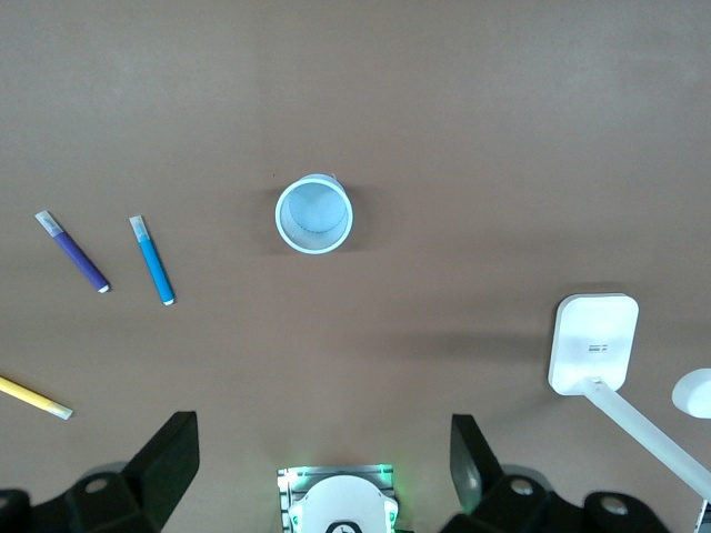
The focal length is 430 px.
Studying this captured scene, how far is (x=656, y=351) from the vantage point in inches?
26.98

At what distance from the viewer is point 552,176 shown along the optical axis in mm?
596

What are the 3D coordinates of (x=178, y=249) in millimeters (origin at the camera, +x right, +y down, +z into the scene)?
(-255, -27, 608)

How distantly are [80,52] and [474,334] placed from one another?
657mm

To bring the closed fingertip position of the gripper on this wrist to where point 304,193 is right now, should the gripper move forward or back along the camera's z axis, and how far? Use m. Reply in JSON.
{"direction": "forward", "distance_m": 0.423}

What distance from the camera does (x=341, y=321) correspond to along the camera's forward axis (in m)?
0.65

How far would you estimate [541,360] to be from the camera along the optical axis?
682 mm

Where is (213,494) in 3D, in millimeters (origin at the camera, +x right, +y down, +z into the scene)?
(-250, 392, 738)

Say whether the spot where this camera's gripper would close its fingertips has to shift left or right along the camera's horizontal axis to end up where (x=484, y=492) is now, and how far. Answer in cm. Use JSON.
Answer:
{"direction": "right", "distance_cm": 4.4}

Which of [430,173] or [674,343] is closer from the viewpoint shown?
[430,173]

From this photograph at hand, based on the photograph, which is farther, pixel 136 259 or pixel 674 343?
pixel 674 343

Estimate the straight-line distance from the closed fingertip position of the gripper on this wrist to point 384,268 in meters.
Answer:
0.47

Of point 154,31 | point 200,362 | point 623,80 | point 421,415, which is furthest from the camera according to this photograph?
point 421,415

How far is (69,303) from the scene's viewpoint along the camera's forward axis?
2.052 feet

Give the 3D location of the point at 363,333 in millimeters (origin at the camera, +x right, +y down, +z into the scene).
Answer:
(9, 100, 657)

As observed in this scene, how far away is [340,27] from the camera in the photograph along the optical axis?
1.743ft

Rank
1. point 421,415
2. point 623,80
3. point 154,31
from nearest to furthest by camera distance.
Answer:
point 154,31
point 623,80
point 421,415

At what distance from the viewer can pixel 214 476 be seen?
2.386 feet

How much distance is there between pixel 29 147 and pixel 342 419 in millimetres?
592

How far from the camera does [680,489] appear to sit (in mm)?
772

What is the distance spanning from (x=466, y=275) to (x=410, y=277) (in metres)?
0.08

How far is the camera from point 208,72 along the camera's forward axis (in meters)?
0.54

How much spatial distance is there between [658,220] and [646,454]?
42.2 centimetres

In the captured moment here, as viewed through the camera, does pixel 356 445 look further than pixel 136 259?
Yes

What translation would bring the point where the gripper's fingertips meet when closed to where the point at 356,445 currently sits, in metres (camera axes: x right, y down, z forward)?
(0.007, 0.238, 0.555)

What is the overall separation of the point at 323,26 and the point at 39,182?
43.1 cm

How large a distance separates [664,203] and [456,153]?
12.48 inches
